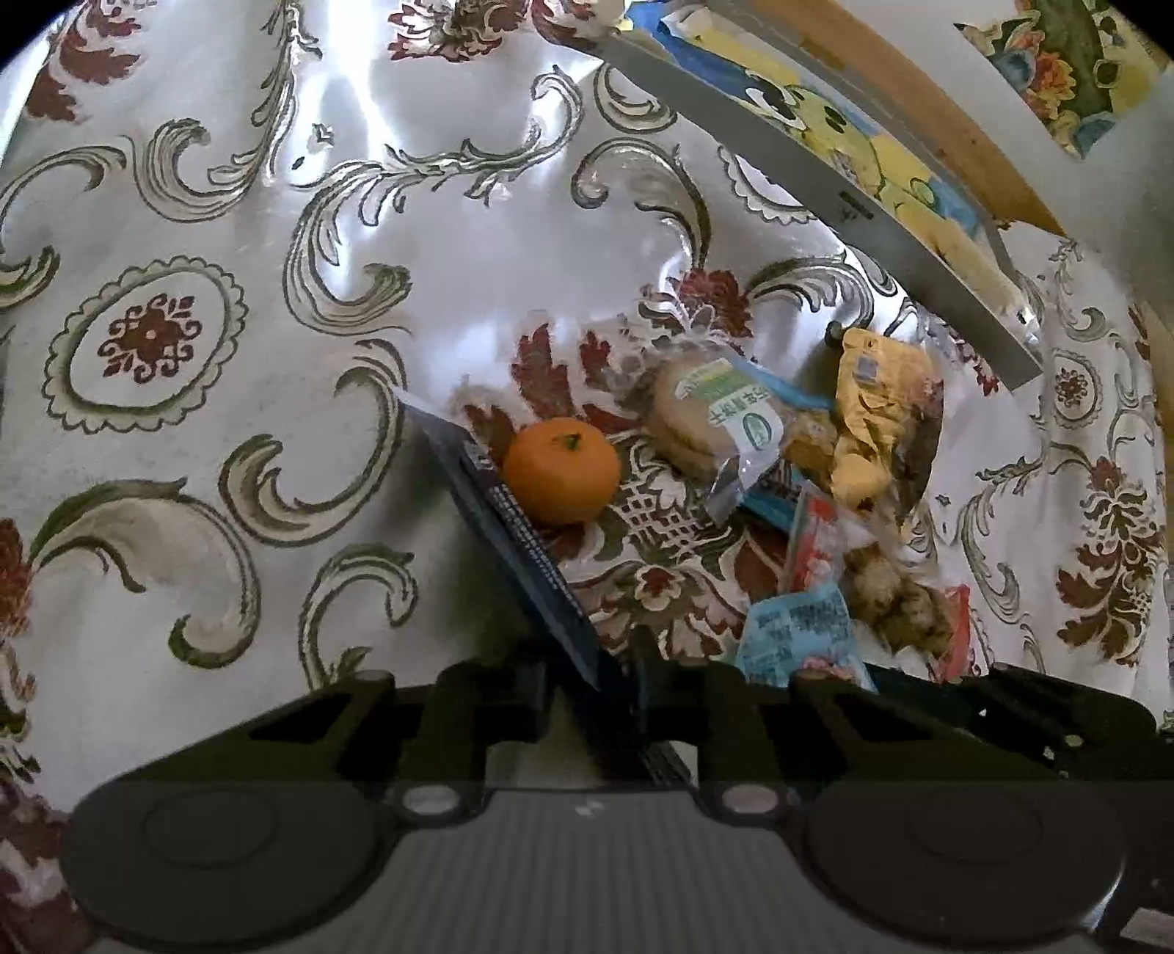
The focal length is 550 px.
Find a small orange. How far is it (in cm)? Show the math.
Location: (560, 468)
Edges: (533, 424), (593, 519)
Apparent size = sqrt((593 - 533)^2 + (519 - 424)^2) = 112 px
Real size ≈ 3.7 cm
Distance from the camera = focal length * real size / apparent size = 550 * 3.7 / 112 = 18.2 cm
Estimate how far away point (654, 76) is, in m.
0.225
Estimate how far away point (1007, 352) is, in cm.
27.8
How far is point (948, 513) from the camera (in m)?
0.293
